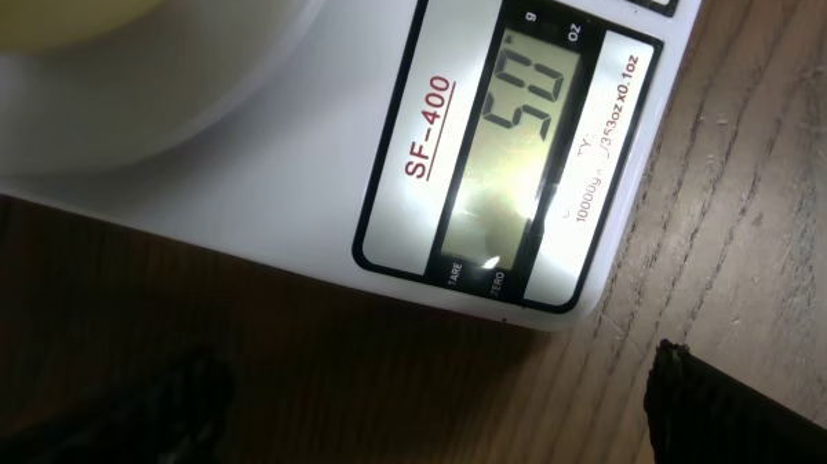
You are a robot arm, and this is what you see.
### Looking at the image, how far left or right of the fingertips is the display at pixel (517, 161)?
0.02 metres right to line up with the display at pixel (517, 161).

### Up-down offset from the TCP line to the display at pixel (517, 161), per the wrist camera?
Jog 0.04 metres up.

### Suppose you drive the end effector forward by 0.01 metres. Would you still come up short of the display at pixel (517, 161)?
yes

